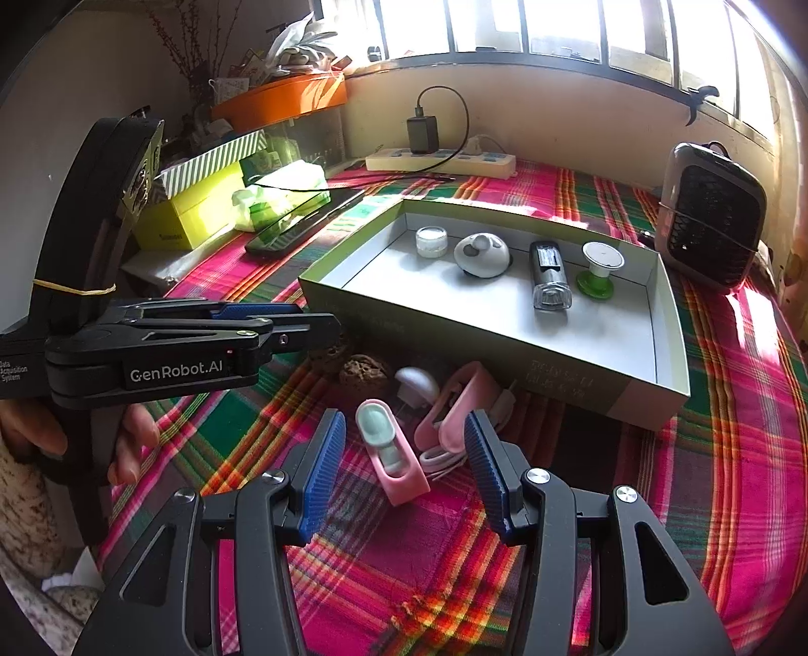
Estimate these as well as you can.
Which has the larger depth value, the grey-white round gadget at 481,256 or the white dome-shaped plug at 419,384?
grey-white round gadget
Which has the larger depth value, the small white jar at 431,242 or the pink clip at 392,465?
small white jar
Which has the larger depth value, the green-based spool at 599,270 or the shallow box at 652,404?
green-based spool
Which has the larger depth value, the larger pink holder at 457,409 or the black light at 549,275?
black light
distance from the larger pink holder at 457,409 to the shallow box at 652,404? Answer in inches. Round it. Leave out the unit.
4
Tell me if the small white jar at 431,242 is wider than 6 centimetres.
No
